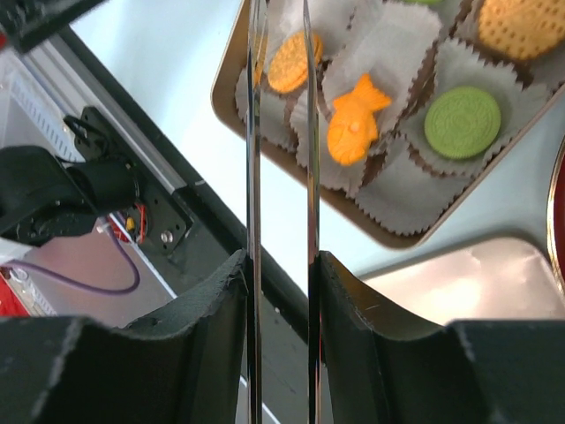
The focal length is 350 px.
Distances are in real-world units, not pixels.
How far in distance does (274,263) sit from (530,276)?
0.705 ft

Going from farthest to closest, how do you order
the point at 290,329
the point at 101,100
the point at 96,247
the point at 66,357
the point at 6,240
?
the point at 96,247
the point at 101,100
the point at 290,329
the point at 6,240
the point at 66,357

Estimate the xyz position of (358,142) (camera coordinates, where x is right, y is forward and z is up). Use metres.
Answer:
(0.050, 0.237, 0.049)

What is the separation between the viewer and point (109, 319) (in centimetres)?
56.5

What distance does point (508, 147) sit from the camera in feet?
0.574

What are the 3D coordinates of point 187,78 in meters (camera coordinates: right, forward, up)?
(-0.096, 0.333, 0.132)

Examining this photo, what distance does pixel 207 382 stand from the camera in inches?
2.69

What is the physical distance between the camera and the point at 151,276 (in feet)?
1.515

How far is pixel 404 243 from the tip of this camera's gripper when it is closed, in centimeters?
11.1

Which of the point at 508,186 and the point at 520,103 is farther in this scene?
the point at 508,186

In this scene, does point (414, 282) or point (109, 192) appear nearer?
point (414, 282)

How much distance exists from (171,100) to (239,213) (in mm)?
135

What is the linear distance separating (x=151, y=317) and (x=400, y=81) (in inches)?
8.61

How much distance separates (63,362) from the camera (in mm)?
32

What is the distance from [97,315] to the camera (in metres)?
0.583

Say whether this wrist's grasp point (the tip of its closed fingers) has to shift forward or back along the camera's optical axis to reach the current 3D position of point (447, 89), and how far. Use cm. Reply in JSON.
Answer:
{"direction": "forward", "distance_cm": 6.9}

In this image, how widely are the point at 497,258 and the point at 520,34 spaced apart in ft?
0.466

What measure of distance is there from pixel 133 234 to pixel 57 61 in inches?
9.30

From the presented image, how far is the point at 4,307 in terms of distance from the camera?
3.081 ft

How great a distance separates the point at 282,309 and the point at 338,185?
17.3 centimetres

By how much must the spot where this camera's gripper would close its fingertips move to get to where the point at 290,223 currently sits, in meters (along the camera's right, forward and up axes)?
(0.005, 0.174, 0.009)

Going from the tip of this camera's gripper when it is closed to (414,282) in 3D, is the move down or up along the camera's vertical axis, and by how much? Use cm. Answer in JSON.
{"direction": "down", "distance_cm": 3.8}

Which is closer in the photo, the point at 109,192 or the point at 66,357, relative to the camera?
the point at 66,357

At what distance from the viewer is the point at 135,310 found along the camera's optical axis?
512mm

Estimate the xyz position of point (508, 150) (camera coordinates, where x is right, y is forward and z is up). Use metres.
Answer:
(0.114, 0.175, 0.033)

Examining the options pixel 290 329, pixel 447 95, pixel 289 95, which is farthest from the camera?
pixel 290 329

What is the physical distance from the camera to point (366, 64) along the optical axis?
0.240m
